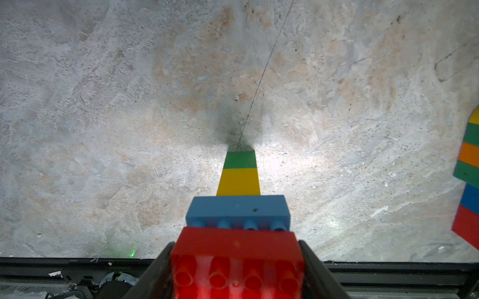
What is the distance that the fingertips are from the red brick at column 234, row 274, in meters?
0.018m

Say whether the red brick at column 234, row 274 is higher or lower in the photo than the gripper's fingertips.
lower

